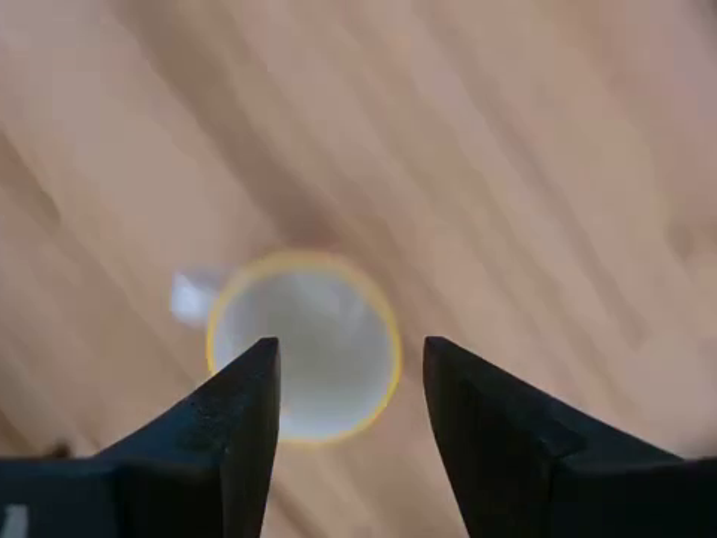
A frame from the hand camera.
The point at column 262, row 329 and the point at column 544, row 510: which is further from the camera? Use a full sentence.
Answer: Of the point at column 262, row 329 and the point at column 544, row 510, the one with the larger depth is the point at column 262, row 329.
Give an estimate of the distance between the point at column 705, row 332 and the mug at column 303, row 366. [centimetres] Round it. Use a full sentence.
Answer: The straight-line distance between the point at column 705, row 332 and the mug at column 303, row 366 is 26 cm.
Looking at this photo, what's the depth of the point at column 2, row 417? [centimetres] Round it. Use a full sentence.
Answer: Looking through the camera, the point at column 2, row 417 is about 33 cm away.
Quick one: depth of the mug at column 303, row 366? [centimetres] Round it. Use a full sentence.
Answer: Seen from the camera, the mug at column 303, row 366 lies at a depth of 22 cm.
